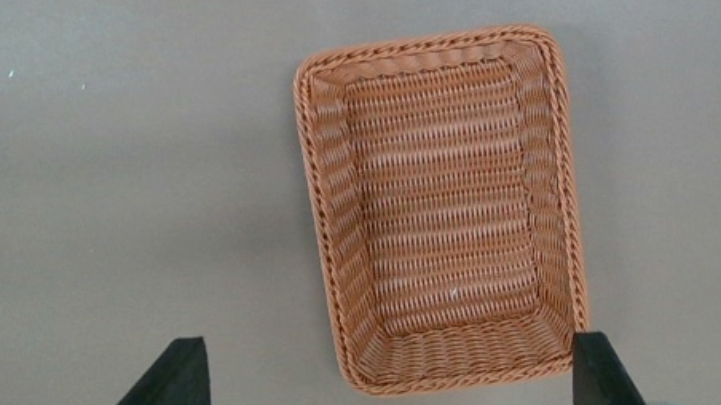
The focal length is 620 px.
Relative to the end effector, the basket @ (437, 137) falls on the right.
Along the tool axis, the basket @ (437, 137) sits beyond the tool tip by 0.430 m.
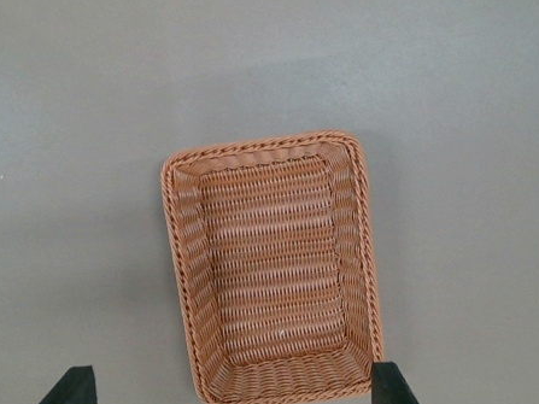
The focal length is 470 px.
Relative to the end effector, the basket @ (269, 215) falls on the right.
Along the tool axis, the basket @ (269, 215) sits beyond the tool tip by 0.430 m.
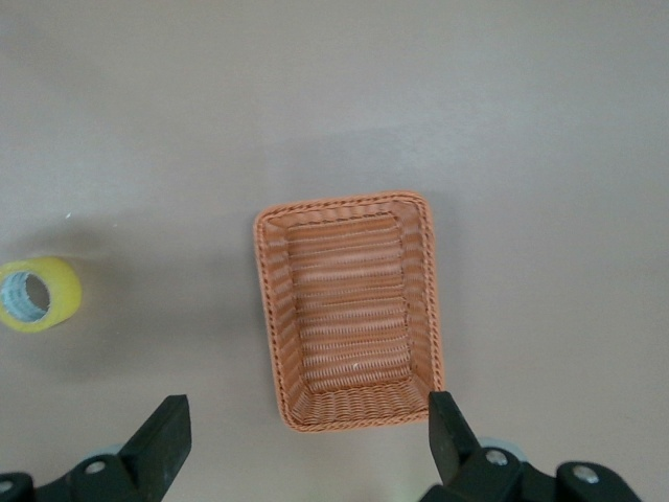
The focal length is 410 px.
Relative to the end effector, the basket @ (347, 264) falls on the right.
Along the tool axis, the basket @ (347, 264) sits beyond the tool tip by 0.429 m.
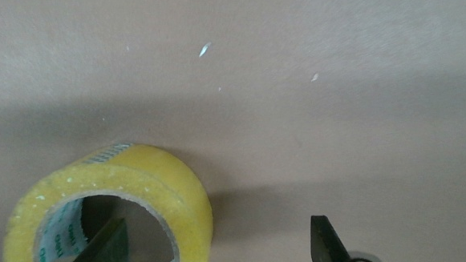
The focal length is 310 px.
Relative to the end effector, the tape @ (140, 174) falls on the left.
